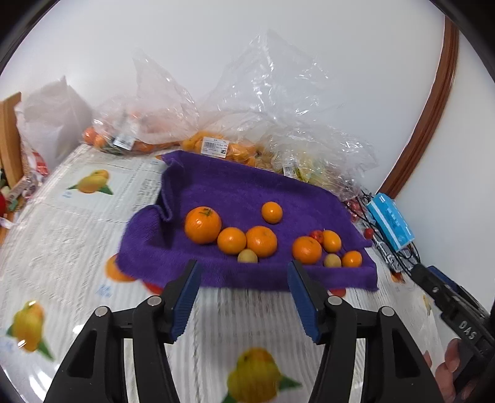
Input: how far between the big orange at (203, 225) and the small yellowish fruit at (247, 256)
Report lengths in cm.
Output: 6.1
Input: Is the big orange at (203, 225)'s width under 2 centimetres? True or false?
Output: False.
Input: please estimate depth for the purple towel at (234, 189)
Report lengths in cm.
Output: 33.4
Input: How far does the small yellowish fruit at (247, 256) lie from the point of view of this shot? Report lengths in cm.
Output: 21.0
